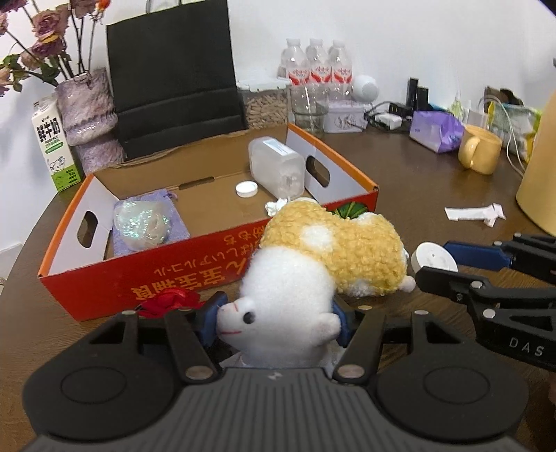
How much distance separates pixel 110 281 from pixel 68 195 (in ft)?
1.416

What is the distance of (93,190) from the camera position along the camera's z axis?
1.005 feet

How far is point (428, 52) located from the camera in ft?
1.956

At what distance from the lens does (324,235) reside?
15.0 centimetres

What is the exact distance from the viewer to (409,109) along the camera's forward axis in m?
0.656

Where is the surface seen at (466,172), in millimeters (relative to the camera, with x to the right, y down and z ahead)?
(385, -122, 411)

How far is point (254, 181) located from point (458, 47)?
96.2cm

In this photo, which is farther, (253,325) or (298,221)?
(298,221)

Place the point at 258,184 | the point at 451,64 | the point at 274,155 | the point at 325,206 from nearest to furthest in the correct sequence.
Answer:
the point at 325,206 → the point at 274,155 → the point at 258,184 → the point at 451,64

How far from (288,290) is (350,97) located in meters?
0.641

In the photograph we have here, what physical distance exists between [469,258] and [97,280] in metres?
0.303

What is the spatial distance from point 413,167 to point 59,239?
0.544m

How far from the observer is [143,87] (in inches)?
16.00

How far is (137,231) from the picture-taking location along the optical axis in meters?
0.242

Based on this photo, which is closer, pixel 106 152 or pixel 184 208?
pixel 184 208

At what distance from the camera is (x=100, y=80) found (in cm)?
37.2

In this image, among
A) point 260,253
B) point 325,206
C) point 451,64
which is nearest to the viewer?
point 260,253

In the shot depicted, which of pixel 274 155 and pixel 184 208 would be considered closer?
pixel 274 155

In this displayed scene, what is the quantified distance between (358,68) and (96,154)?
0.704 meters

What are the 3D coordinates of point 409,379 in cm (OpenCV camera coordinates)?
(3.4, 3.7, 5.1)

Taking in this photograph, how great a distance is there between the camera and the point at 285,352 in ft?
0.383

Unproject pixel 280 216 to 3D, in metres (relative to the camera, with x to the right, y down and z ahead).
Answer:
(0.002, -0.011, 0.164)

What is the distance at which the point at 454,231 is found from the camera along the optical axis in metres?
0.280
